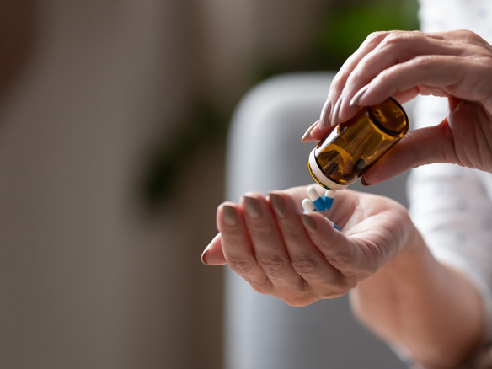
distance between the pill bottle at pixel (x=357, y=144) and point (x=438, y=50) (cm)	7.0
deeper object, point (x=403, y=316) vs point (x=438, y=50)	point (x=403, y=316)
the pill bottle at pixel (x=357, y=144) camera distance (cm)	48.6
estimated depth of point (x=474, y=122) (cm)	48.3
distance from camera to point (x=395, y=149) (cm)	49.4
straight-line distance point (x=403, y=316) to point (x=395, y=149) (cm)	20.9
